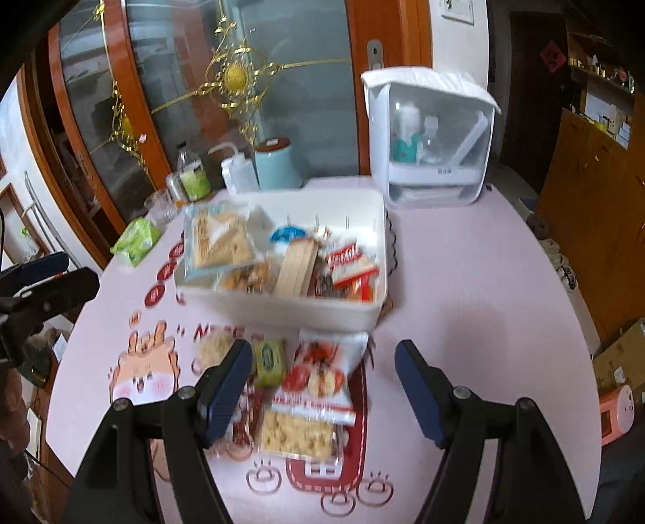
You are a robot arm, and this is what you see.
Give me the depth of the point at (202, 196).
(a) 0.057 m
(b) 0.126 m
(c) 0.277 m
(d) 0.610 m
(d)
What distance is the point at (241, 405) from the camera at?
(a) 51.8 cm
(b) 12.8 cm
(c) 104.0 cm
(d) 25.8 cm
(d)
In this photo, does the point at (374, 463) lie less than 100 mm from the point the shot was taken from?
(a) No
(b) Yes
(a)
